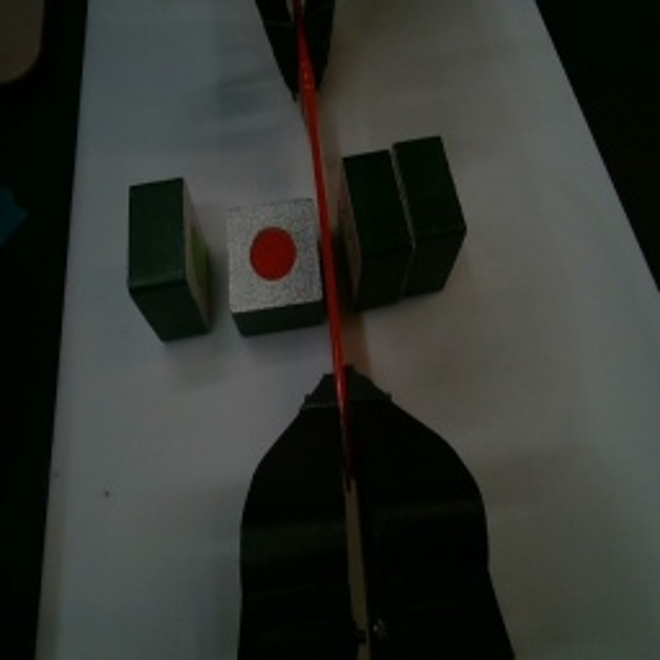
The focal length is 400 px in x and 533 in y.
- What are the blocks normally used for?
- Playing or stacking
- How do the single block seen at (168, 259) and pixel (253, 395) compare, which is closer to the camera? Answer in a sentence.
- Of the single block seen at (168, 259) and pixel (253, 395), the one in front from the camera's view is the single block seen at (168, 259).
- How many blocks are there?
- Four blocks
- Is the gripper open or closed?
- Open
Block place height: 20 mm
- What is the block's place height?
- The block's place height is 20 mm.
